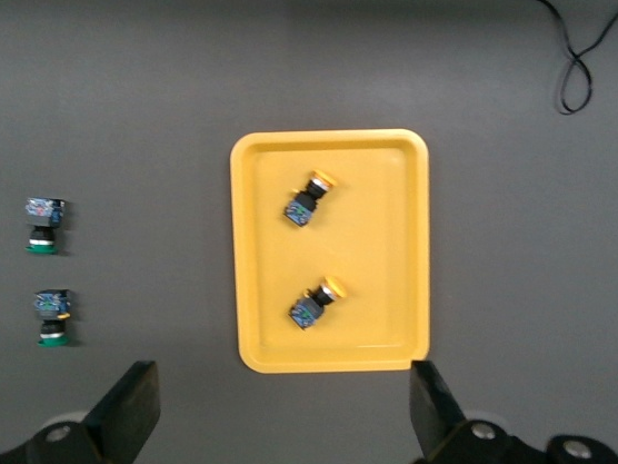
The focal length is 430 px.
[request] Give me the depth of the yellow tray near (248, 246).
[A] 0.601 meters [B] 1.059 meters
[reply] [A] 0.601 meters
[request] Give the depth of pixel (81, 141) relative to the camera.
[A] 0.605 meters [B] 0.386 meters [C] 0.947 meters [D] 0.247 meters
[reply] [A] 0.605 meters
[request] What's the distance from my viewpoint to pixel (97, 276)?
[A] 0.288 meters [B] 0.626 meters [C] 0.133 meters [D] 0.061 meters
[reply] [B] 0.626 meters
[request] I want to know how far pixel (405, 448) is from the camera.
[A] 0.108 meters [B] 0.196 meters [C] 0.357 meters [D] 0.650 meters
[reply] [D] 0.650 meters
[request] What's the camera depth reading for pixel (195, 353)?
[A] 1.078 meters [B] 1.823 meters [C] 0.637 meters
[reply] [C] 0.637 meters
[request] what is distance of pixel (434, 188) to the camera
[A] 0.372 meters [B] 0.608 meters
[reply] [B] 0.608 meters
